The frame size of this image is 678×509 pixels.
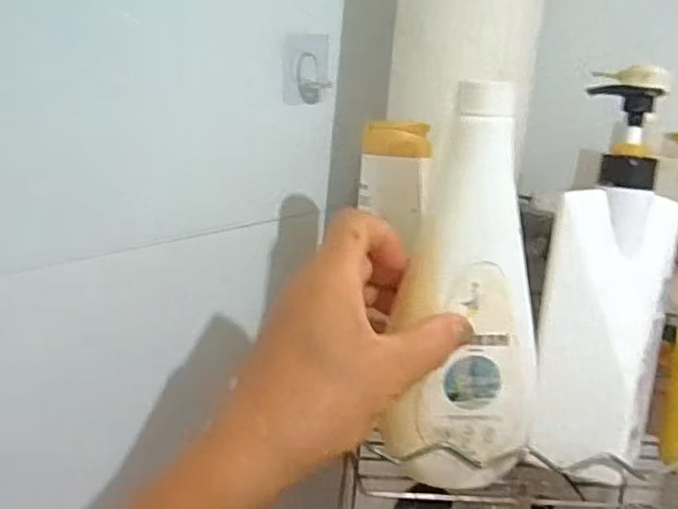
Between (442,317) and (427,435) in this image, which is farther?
(427,435)

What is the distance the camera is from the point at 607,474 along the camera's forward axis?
37.7 centimetres

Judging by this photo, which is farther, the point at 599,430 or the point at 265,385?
the point at 599,430

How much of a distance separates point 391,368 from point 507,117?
0.142 m

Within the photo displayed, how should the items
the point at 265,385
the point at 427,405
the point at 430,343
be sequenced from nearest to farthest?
1. the point at 265,385
2. the point at 430,343
3. the point at 427,405

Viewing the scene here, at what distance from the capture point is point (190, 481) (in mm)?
268

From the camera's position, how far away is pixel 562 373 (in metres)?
0.371

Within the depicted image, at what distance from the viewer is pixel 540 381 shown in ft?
1.224

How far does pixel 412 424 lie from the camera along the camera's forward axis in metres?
0.354

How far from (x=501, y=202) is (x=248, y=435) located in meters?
0.175

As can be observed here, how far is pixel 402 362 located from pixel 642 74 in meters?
0.251

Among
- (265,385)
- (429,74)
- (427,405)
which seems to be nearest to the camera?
(265,385)

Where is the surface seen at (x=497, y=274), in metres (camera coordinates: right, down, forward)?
(0.083, 0.009, 0.337)

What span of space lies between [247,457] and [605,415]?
0.701 feet

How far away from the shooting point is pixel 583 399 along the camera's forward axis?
0.371 metres

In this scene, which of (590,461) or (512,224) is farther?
(590,461)

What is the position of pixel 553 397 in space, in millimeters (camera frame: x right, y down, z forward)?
(121, 80, 373)

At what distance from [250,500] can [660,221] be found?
0.283m

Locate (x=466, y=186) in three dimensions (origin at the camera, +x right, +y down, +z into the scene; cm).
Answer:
(6.7, -3.7, 33.1)

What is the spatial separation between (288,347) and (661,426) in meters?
0.282

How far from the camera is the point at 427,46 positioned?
1.451 ft

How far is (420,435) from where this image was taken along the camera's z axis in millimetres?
356

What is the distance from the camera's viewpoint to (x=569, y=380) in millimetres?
371
